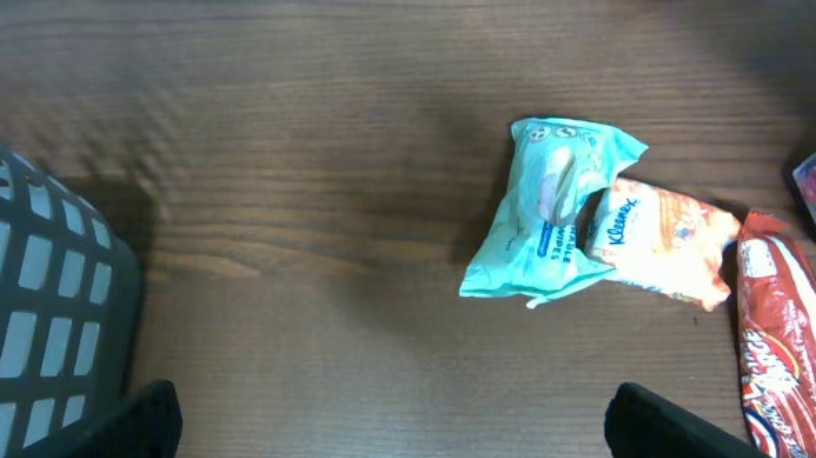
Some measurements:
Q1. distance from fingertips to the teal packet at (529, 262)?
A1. 0.151 metres away.

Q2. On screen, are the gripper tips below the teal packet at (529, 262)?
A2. Yes.

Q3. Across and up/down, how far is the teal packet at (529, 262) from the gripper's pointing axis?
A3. Move the gripper 0.071 metres to the right and 0.033 metres down.

